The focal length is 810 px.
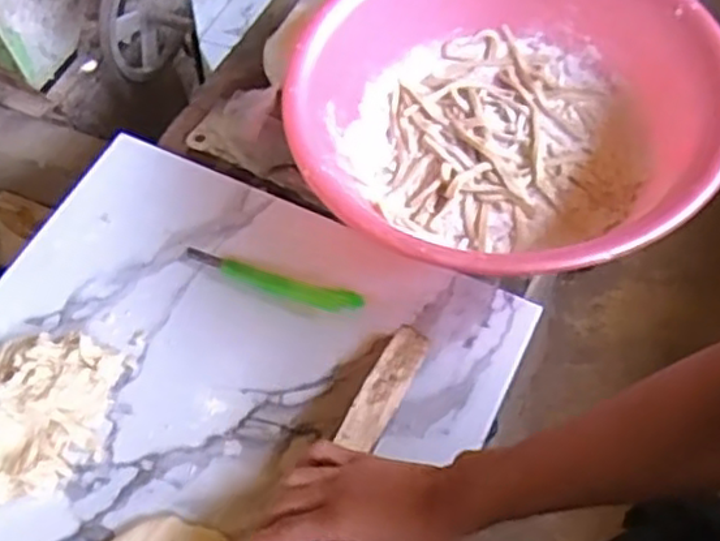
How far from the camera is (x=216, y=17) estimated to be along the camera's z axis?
2.205m

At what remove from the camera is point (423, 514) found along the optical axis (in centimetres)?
57.4

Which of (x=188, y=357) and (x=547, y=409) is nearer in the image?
(x=188, y=357)

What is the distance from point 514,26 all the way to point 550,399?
2.991 feet

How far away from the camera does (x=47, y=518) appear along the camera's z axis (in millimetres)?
708

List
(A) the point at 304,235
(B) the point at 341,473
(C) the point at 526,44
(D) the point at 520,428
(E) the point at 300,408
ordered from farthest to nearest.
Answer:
1. (D) the point at 520,428
2. (C) the point at 526,44
3. (A) the point at 304,235
4. (E) the point at 300,408
5. (B) the point at 341,473

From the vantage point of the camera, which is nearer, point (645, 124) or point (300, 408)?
point (300, 408)

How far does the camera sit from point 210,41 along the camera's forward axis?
2187 mm

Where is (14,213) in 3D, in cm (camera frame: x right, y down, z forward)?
(-55.8, -9.5, 131.1)

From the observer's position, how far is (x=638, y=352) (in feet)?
5.552

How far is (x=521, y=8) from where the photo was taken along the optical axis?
0.898 metres

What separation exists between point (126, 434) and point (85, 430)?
0.036 m

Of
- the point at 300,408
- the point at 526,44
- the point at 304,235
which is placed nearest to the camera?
the point at 300,408

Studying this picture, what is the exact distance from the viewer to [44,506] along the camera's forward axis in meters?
0.711

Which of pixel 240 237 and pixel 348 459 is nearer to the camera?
pixel 348 459

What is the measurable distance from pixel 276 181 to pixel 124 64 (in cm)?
47.7

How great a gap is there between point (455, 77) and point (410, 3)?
98mm

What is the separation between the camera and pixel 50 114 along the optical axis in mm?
1200

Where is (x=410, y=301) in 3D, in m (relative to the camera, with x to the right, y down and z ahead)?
(0.048, 0.028, 0.769)

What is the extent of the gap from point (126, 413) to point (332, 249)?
242mm

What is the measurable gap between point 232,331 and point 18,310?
222 millimetres

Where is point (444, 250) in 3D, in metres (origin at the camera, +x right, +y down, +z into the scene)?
(0.070, -0.017, 0.673)

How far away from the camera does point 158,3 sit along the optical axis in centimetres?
122.3
